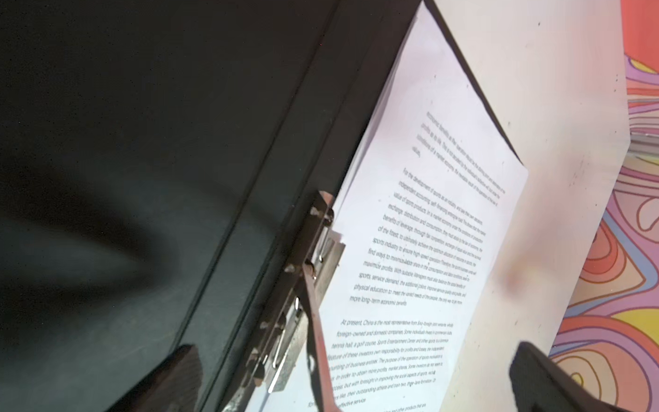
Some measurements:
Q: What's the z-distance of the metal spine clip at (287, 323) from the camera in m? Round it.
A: roughly 0.15m
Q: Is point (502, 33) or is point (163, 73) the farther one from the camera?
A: point (502, 33)
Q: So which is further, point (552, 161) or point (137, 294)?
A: point (552, 161)
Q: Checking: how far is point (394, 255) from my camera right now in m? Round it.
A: roughly 0.19m
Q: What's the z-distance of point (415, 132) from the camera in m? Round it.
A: roughly 0.17m
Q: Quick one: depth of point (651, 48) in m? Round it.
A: roughly 0.42m
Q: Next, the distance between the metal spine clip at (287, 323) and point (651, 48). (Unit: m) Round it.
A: roughly 0.62m
